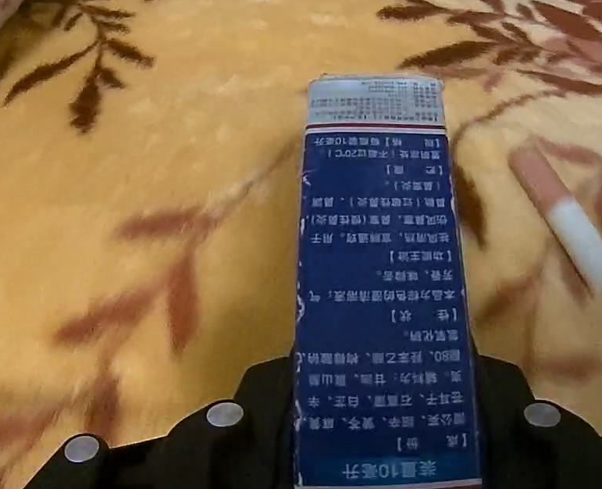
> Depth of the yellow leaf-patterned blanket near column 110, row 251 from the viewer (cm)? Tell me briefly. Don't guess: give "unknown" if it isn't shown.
About 19.9 cm.
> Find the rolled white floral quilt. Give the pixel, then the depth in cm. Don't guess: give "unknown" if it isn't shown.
unknown
